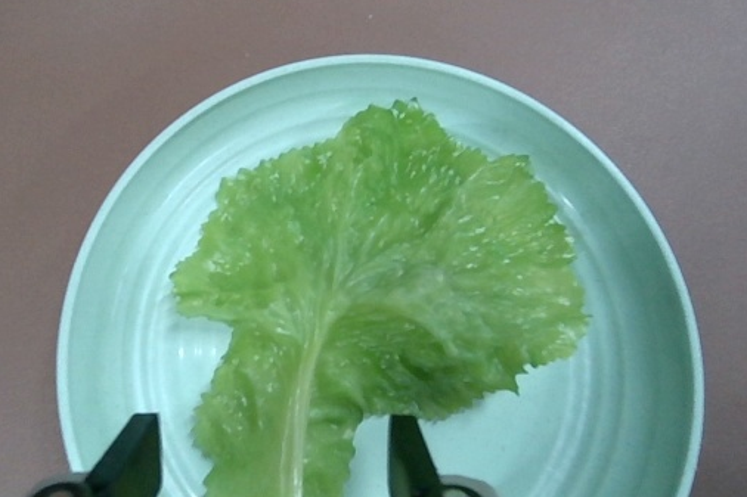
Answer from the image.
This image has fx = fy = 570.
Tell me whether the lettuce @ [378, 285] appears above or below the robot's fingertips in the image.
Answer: above
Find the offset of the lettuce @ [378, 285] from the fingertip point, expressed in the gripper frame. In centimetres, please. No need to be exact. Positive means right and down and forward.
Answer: (3, -5, 2)
